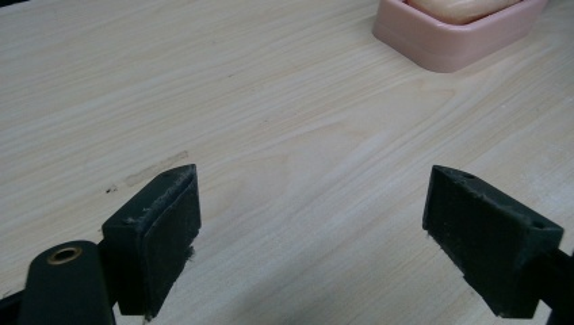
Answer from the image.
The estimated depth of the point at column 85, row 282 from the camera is 54 millimeters.
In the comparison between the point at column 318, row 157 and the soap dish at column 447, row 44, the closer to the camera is the point at column 318, row 157.
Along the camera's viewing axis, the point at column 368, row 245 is 147 millimeters out.
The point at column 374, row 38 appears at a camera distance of 257 millimeters.
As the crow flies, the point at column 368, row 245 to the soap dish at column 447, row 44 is 162 millimeters.
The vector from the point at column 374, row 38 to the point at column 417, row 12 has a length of 44 millimeters.
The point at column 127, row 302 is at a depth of 67 millimeters.
